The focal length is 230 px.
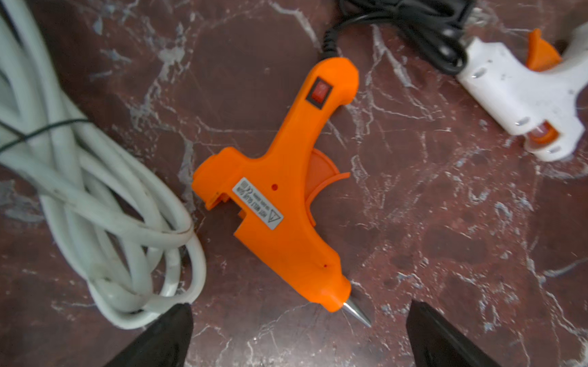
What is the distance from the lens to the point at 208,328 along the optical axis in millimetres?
133

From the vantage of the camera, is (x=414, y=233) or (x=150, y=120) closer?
(x=150, y=120)

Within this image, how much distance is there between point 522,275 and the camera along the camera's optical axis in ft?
0.548

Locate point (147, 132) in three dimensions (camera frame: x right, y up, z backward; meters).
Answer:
(-0.083, 0.027, -0.132)

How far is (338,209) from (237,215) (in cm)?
6.3

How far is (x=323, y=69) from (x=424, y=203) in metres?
0.108

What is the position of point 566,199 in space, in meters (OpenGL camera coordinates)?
(0.218, -0.012, -0.176)

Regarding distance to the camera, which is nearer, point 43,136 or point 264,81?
point 43,136

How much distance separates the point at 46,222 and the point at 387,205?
0.195 m

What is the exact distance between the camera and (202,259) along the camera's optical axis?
4.94 inches

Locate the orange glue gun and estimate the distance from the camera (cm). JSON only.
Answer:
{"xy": [283, 198], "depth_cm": 12.0}

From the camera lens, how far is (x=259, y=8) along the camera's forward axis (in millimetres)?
145

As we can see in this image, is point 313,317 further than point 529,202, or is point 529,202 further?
point 529,202

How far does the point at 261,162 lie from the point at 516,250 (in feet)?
0.651

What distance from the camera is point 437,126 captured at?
0.161m

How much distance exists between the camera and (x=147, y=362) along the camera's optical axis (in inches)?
2.77

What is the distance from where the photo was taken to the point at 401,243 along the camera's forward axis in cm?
15.3

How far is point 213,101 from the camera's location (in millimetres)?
138
